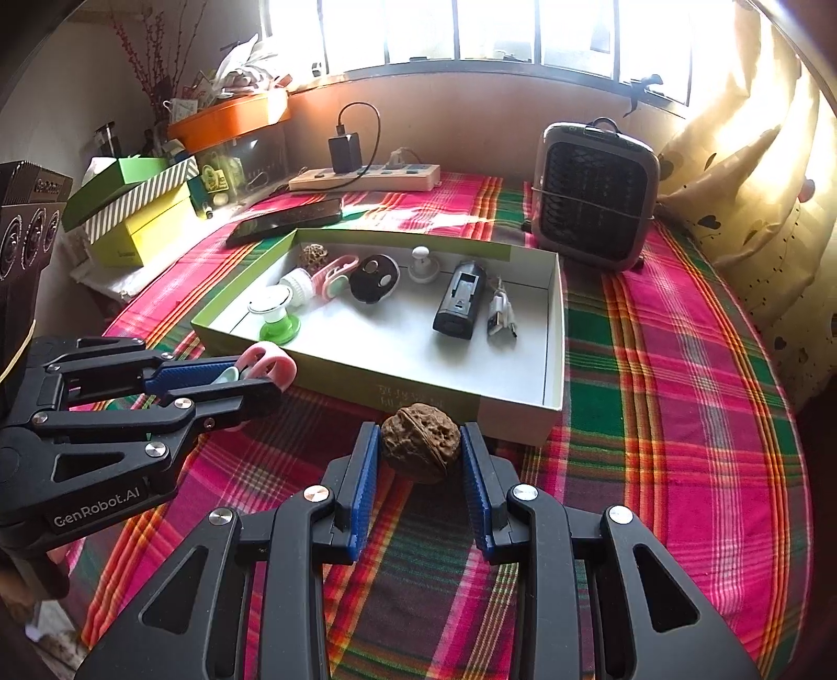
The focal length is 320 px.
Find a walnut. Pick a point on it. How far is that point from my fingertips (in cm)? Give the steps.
Where the fingertips would meet: pixel (418, 440), depth ≈ 12.9 cm
Walnut: pixel (419, 438), depth ≈ 10.7 cm
Forward = object depth − fingertip depth = 10.7 − 12.9 = -2.2 cm
Right of the fingertips ≈ 0.0 cm
Down from the fingertips ≈ -0.7 cm
Distance = √(forward² + right² + down²) = √((-2.2)² + 0.0² + (-0.7)²) = 2.3 cm
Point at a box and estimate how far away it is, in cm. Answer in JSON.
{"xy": [382, 355], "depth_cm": 20.8}
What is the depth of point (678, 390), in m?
0.17
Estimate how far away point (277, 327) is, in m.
0.22
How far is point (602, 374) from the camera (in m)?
0.19
